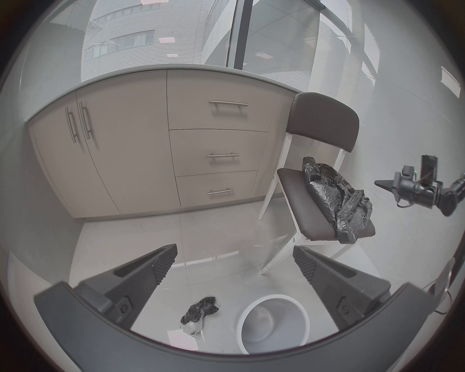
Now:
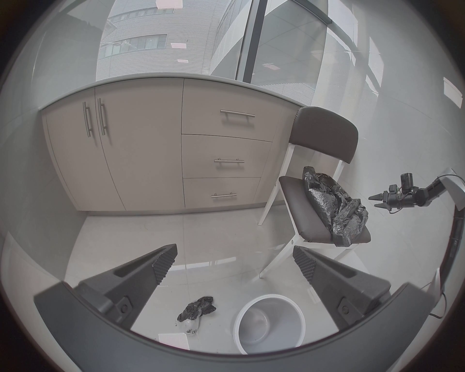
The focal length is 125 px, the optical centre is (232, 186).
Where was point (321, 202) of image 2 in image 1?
[323, 196]
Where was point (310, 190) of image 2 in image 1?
[311, 183]
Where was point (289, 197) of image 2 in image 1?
[289, 191]
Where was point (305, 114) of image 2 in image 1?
[302, 101]
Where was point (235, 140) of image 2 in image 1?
[228, 132]
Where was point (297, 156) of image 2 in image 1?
[295, 146]
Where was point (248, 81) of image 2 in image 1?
[239, 68]
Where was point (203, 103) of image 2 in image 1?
[190, 94]
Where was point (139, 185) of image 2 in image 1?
[131, 187]
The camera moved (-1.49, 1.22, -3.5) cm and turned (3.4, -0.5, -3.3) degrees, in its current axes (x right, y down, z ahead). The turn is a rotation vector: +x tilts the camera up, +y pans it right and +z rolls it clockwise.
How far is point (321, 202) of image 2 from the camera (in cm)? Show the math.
In image 1: (323, 196)
Lens distortion: too large to triangulate
Estimated depth ≈ 37.3 cm
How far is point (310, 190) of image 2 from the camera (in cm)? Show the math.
In image 1: (311, 183)
Lens distortion: too large to triangulate
Estimated depth ≈ 41.6 cm
